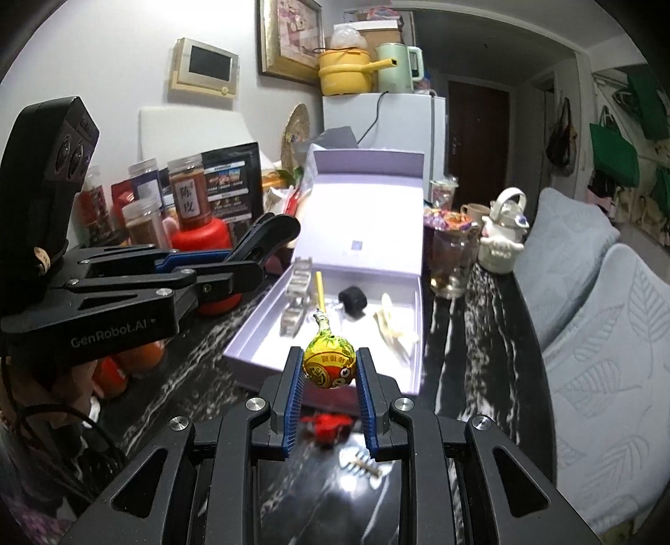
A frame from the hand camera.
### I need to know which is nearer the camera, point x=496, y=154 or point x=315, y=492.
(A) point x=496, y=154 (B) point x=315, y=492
B

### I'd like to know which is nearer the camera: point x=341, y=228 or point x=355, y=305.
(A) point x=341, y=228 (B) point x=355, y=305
B

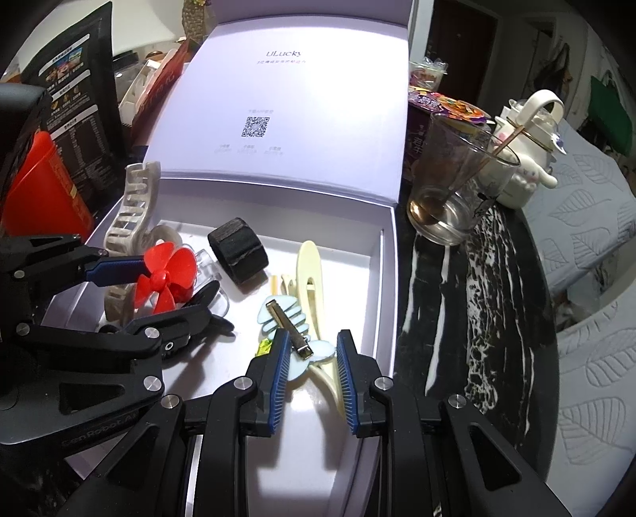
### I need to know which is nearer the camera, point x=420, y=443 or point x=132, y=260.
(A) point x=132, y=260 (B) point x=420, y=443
B

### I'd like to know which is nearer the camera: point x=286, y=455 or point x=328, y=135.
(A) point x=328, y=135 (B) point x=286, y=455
B

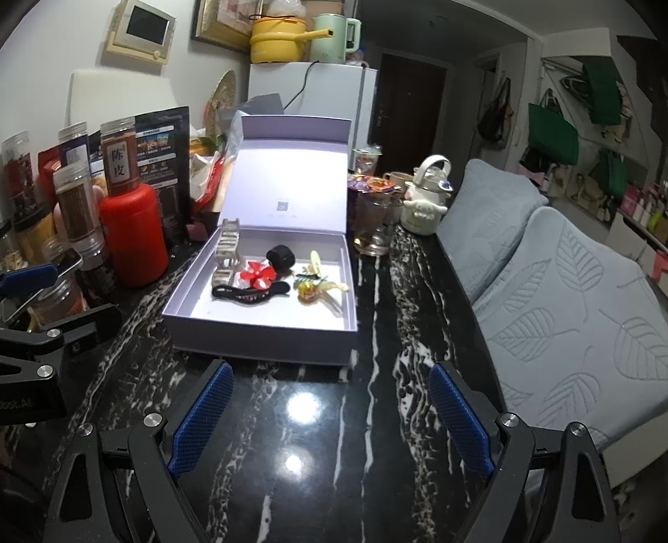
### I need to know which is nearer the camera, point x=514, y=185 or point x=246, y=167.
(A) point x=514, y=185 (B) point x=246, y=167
B

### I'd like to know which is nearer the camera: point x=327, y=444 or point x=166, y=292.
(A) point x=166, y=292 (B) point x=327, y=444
B

